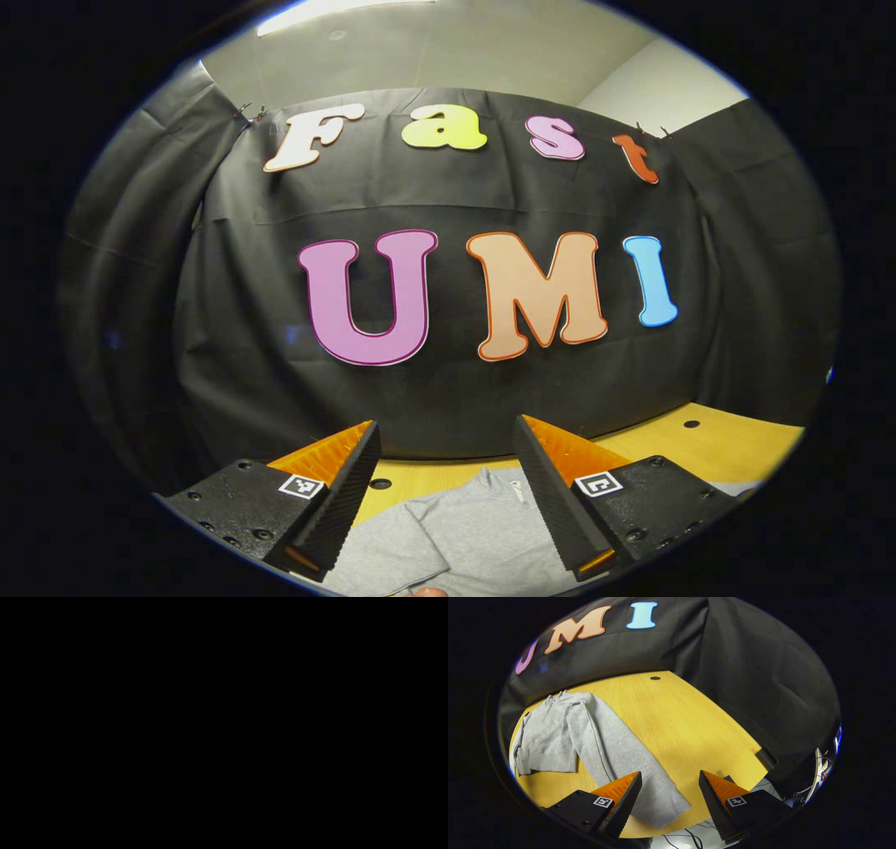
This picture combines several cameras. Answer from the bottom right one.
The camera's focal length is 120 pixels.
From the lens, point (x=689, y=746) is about 26.8 cm away.
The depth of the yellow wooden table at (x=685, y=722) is 33.4 cm.
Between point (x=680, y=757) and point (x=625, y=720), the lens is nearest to point (x=680, y=757).
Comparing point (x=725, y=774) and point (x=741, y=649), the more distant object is point (x=741, y=649).
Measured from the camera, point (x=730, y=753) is 25.7 cm away.
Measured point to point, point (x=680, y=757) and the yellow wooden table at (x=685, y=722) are 12.8 cm apart.
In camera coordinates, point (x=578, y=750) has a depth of 20.1 cm.
